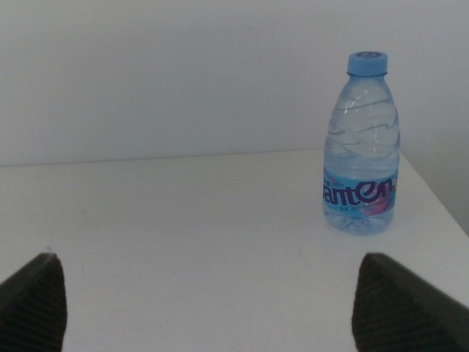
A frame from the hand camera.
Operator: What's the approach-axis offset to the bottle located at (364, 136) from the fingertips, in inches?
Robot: Around 11.8 in
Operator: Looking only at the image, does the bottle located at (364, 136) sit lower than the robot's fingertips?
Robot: No
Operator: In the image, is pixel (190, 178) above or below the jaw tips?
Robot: Above
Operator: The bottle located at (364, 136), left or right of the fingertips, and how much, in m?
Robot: Right by 0.150 m
